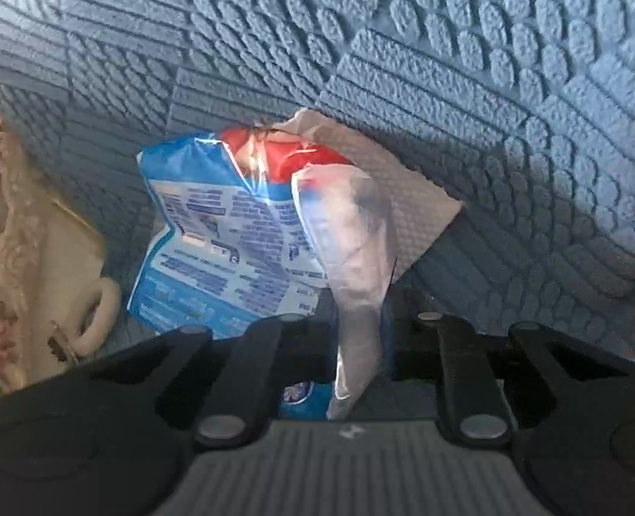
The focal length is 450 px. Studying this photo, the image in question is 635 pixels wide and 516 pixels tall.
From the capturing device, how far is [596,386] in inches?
2.41

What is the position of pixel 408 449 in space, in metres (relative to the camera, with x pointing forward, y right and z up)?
(0.056, 0.012, -0.026)

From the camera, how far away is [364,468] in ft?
0.177

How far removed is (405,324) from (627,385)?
5.3 centimetres

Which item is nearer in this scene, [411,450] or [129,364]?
[411,450]

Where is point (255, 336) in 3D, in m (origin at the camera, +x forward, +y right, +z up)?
(0.090, -0.013, -0.016)

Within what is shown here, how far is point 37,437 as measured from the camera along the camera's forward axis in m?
0.053

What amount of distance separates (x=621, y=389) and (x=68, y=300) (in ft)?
1.020

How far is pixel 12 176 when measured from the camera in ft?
0.799

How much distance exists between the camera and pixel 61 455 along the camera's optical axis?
0.167ft

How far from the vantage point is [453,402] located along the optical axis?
65 mm

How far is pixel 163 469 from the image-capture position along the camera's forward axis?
0.170 ft

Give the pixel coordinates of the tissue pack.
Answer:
(239, 240)

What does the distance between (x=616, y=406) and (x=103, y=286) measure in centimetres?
31.1

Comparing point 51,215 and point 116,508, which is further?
point 51,215

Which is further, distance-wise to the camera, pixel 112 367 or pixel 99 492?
pixel 112 367

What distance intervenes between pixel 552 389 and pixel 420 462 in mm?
27

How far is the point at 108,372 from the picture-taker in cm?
7.5
